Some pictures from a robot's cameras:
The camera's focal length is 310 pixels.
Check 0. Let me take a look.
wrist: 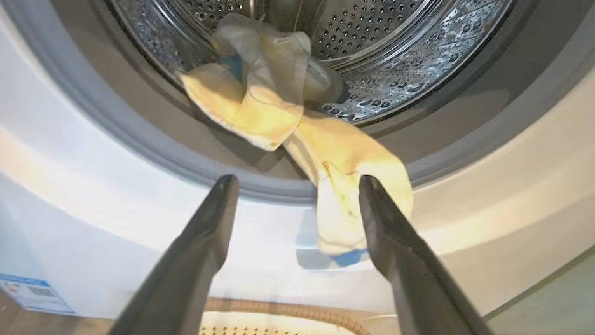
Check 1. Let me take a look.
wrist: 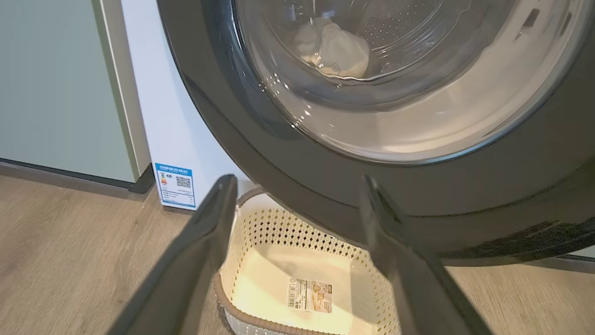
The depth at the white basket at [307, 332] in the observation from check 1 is 39.8 centimeters.
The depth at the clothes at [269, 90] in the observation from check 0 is 29.6 centimeters.
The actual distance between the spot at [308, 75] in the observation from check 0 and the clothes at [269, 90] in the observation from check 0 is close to 6.6 centimeters.
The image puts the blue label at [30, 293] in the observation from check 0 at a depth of 38.5 centimeters.
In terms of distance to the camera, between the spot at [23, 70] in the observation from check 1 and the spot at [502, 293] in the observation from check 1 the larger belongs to the spot at [502, 293] in the observation from check 1.
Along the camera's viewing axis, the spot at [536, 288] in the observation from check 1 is 66.1 centimeters out.
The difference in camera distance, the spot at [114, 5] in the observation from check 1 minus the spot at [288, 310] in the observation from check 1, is -16.8 centimeters.
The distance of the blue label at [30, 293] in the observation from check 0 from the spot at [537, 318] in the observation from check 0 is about 65.2 centimeters.
